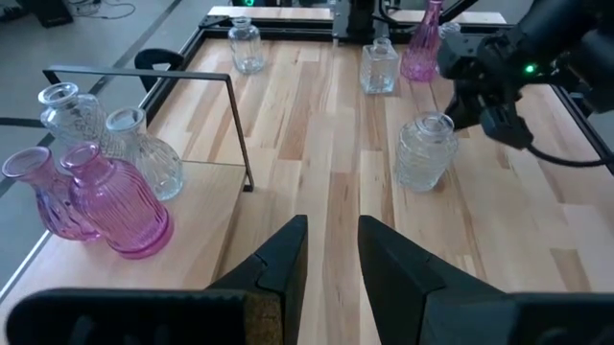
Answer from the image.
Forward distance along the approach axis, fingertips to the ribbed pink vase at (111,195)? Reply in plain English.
That'd be 15.2 cm.
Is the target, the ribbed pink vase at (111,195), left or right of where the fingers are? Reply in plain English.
Easy: left.
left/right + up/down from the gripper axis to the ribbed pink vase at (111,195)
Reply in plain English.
It's 18.4 cm left and 5.4 cm down in the gripper's frame.
